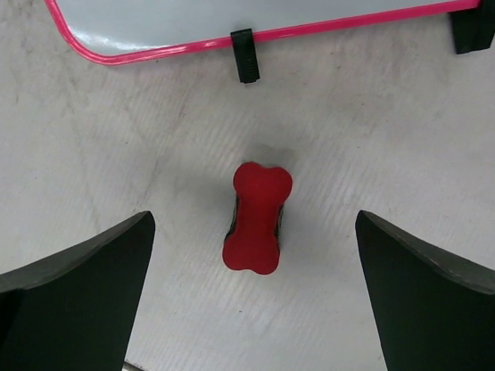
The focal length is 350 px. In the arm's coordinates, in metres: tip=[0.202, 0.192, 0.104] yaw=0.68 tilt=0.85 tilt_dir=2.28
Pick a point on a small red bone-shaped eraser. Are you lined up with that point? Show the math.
Small red bone-shaped eraser: pixel (256, 218)
Where the gripper would land if lowered vertically: (259, 204)
Offset right in the image ≈ -0.003 m
Offset up in the image ≈ -0.010 m
Image right, in the arm's axes = (cos(yaw), sin(yaw)) = (cos(0.68), sin(0.68)) = (0.778, 0.629)
Image up, in the arm's axes = (-sin(yaw), cos(yaw)) = (-0.629, 0.778)
Move = offset right * image right + offset up * image up = -0.003 * (0.778, 0.629) + (-0.010) * (-0.629, 0.778) = (0.004, -0.010) m
Goal = tip + move = (0.202, 0.192) + (0.004, -0.010) = (0.206, 0.182) m
Length of the move = sqrt(0.004^2 + (-0.010)^2) = 0.011 m
Lined up (within 0.02 m)? 0.011 < 0.02, so yes
